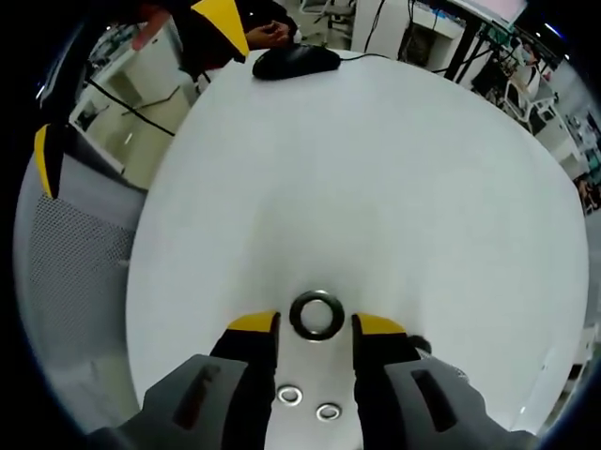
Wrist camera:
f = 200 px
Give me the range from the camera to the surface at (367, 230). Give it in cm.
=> 13.6cm.
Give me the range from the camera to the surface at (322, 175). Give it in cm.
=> 14.8cm.
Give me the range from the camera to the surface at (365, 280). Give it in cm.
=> 12.7cm.
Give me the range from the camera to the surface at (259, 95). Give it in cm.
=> 18.0cm.
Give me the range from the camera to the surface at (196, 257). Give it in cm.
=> 13.4cm.
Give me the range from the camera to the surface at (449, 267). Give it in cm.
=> 12.6cm.
